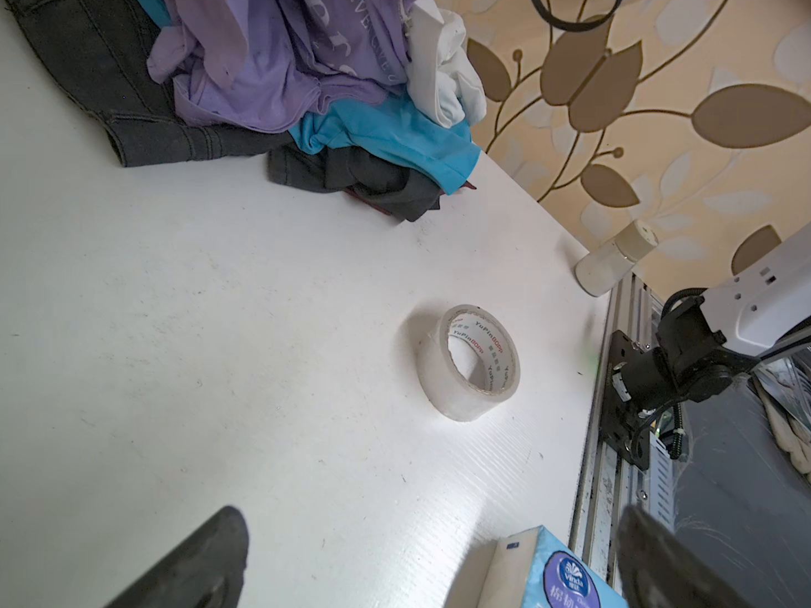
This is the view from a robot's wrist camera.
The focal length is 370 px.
The teal cloth at [392, 130], relative to the gripper: left side or right side?
Left
I need the approach-axis distance from the fingertips to the teal cloth at [392, 130].
14.1 inches
Need the vertical delta between the gripper's pointing axis and the teal cloth at [392, 130] in end-effector coordinates.
Up by 2.9 inches
